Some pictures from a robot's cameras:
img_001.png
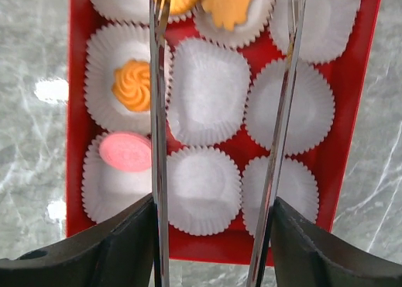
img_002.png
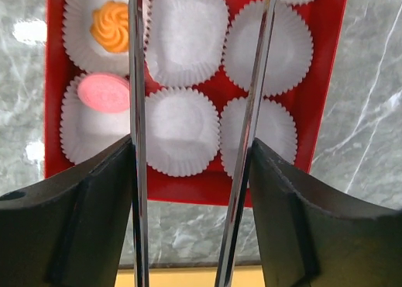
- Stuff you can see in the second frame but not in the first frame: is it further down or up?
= down
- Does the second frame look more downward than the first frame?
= yes
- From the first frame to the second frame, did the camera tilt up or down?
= down
